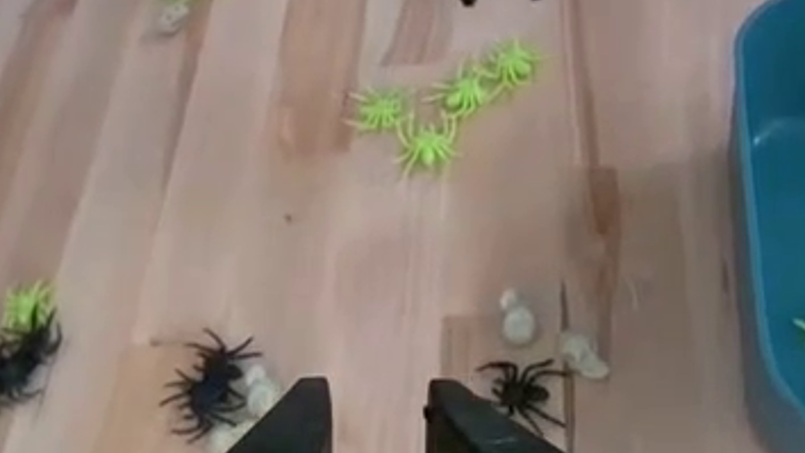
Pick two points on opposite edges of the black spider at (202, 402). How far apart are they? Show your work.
Actual size ≈ 3.8 cm
Endpoints: (190, 437), (224, 345)
Size in the image = sqrt((224 - 190)^2 + (437 - 345)^2) = 98 px
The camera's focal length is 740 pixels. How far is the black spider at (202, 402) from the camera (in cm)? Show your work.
Depth = focal length * actual size / size in the image = 740 * 3.8 / 98 = 28.7 cm
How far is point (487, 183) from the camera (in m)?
0.302
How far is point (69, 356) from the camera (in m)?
0.316
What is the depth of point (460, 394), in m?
0.102
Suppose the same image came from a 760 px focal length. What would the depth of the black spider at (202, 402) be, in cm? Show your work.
Depth = focal length * actual size / size in the image = 760 * 3.8 / 98 = 29.5 cm
